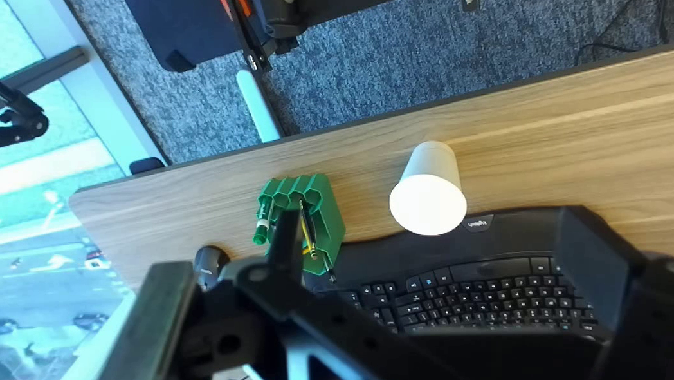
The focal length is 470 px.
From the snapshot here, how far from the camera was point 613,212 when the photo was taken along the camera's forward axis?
2.033 feet

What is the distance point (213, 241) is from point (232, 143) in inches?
32.96

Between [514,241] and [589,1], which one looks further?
[589,1]

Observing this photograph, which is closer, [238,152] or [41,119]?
[41,119]

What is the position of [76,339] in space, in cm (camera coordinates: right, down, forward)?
(-137.3, 78.4, 253.9)

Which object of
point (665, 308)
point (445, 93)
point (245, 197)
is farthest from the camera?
point (445, 93)

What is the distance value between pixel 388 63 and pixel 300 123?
355 millimetres

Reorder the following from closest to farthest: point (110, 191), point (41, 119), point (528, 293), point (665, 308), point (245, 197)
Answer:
point (665, 308)
point (41, 119)
point (528, 293)
point (245, 197)
point (110, 191)

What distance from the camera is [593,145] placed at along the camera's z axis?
574 mm

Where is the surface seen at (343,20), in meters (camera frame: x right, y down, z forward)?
(0.019, -0.479, 1.317)

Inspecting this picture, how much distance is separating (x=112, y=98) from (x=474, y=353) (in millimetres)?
1758

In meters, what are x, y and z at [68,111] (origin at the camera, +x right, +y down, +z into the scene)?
(-0.949, -0.280, 1.682)

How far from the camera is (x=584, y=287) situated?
146mm

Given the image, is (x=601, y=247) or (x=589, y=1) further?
(x=589, y=1)

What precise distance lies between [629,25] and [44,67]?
1.663 meters

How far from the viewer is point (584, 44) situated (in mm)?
1241

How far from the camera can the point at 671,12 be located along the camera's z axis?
1158 millimetres

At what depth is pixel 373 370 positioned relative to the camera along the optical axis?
80 millimetres

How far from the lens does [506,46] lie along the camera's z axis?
128.4 cm

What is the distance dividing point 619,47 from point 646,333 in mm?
1394

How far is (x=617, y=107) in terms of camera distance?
1.773 ft

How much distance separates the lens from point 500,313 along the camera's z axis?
714mm

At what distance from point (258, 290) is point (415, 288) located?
653 mm
